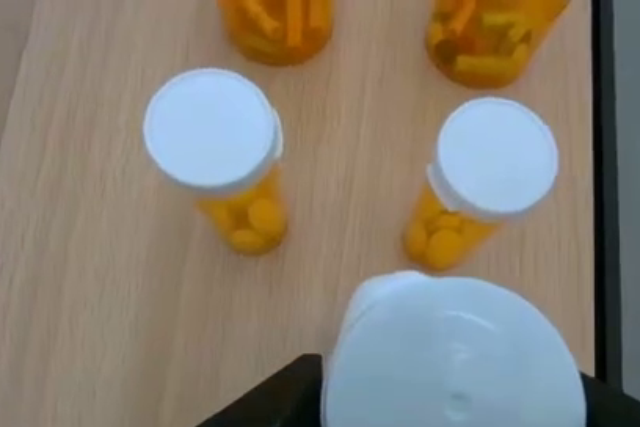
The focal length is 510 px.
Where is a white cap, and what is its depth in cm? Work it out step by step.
Position in the image: (450, 412)
Edge pixels: (324, 398), (586, 425)
Size in pixels = √((586 - 324)² + (425 - 398)²) = 263 px
Physical size ≈ 4.0 cm
Distance = focal length × physical size / size in pixels = 510 × 4.0 / 263 = 7.8 cm
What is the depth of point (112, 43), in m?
0.17
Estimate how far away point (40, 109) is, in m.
0.16
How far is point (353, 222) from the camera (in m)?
0.17
